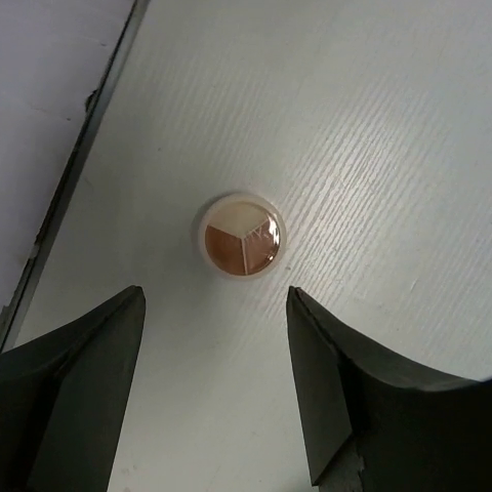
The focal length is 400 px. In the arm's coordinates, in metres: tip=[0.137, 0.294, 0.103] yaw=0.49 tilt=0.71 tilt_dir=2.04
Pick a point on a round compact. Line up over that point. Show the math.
Round compact: at (242, 228)
Where the gripper would land: (218, 257)
Error right in the image ≈ 0.013 m
Error up in the image ≈ 0.017 m
Image right, in the arm's axes = (cos(yaw), sin(yaw)) = (cos(0.49), sin(0.49)) = (0.882, 0.471)
Image up, in the arm's axes = (-sin(yaw), cos(yaw)) = (-0.471, 0.882)
Move = error right × image right + error up × image up = 0.013 × (0.882, 0.471) + 0.017 × (-0.471, 0.882) = (0.003, 0.021) m
Goal = tip + move = (0.137, 0.294) + (0.003, 0.021) = (0.140, 0.315) m
Distance to move = √(0.003² + 0.021²) = 0.021 m
Lined up before moving (within 0.02 m)? 0.021 ≥ 0.02, so no
